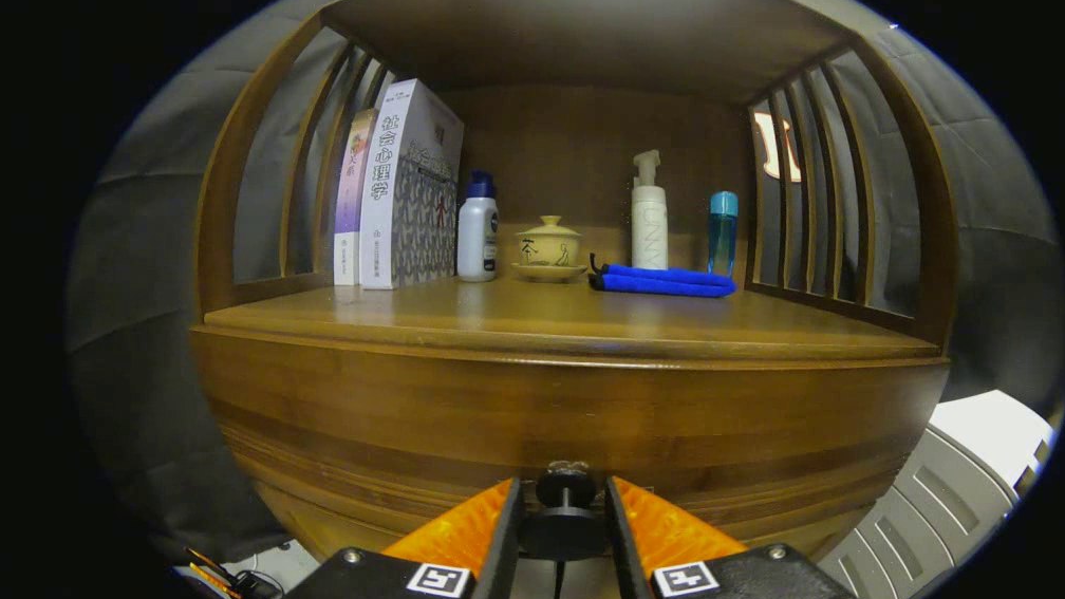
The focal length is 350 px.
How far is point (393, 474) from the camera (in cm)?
16.0
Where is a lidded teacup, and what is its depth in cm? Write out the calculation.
Position in the image: (548, 246)
Endpoints: (519, 249), (579, 249)
Size in pixels = 579 - 519 = 60 px
Real size ≈ 6.6 cm
Distance from the camera = focal length · real size / size in pixels = 350 · 6.6 / 60 = 38.5 cm
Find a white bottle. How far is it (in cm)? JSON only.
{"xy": [478, 228], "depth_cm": 33.6}
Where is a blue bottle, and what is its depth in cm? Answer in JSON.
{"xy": [722, 230], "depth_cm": 36.7}
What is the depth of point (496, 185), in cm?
45.0
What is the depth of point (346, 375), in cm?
14.7
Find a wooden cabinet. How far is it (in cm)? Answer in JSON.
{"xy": [563, 410], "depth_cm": 15.0}
